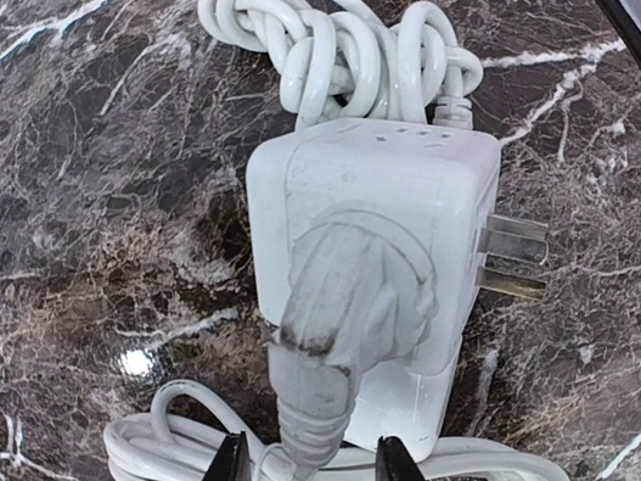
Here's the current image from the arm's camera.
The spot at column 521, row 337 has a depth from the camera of 0.154 m.
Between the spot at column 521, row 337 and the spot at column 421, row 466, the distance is 0.067 m.
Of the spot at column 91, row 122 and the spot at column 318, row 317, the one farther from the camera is the spot at column 91, row 122.
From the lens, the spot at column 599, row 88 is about 0.161 m away.
